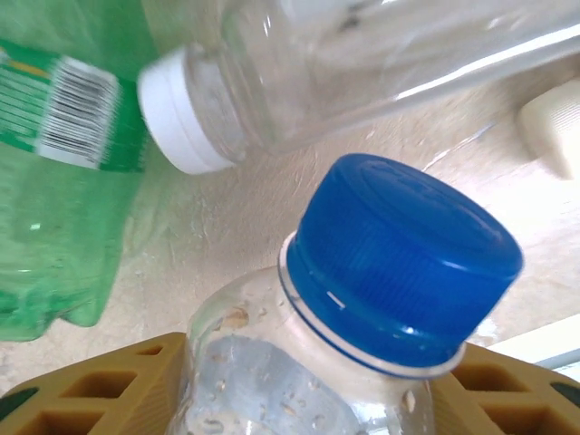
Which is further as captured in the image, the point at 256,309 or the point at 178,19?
the point at 178,19

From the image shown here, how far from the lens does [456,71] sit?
13.5cm

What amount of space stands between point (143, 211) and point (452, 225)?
148mm

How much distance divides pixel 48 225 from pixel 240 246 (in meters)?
0.08

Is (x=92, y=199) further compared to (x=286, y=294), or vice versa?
(x=92, y=199)

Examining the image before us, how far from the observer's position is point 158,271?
0.18 meters

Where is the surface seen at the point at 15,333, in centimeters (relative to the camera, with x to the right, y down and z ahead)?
(-9.3, 4.1, 12.0)

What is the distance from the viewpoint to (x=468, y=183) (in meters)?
0.15

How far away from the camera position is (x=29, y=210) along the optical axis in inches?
4.42

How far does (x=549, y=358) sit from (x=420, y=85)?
142mm

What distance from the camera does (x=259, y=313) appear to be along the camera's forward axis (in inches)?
2.70

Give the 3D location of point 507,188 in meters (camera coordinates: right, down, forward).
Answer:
(0.092, -0.011, 0.146)

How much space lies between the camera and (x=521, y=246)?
153mm

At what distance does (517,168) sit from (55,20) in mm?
173

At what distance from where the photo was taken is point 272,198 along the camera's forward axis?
16.2 centimetres

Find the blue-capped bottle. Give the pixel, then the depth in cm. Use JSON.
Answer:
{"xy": [399, 263], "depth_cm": 5.6}

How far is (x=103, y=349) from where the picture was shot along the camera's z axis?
0.20 m

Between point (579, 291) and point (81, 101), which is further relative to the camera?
point (579, 291)
